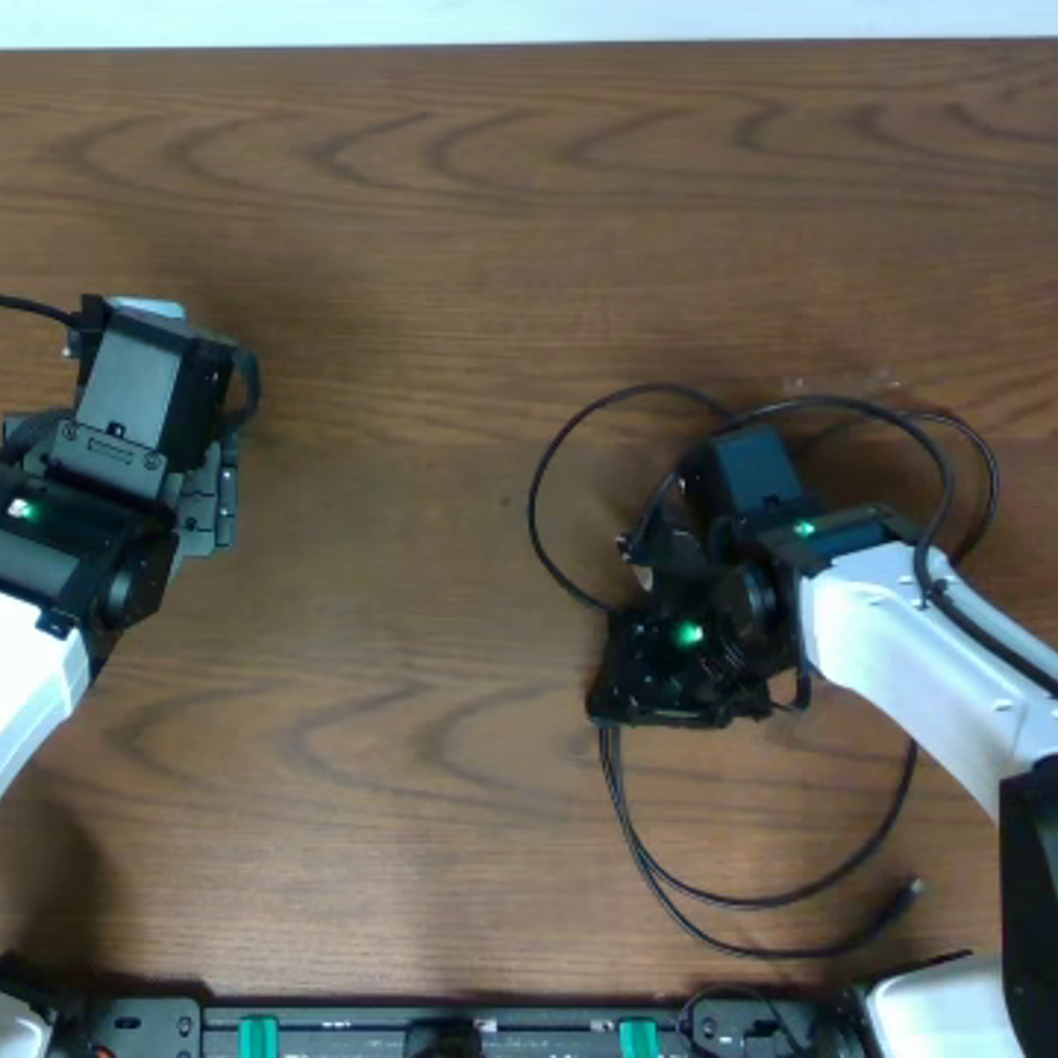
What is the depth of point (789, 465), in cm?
71.8
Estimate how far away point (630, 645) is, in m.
0.788
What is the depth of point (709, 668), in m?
0.758
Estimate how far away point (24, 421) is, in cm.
69.2
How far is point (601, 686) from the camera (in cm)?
86.4
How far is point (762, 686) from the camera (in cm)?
81.4
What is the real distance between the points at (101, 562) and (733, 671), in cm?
40.0
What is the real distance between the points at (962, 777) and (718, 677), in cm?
23.0
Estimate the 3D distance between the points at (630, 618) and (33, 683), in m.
0.423
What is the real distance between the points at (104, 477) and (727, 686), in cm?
39.4
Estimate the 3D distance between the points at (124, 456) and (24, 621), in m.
0.098
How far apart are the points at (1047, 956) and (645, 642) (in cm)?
35.5
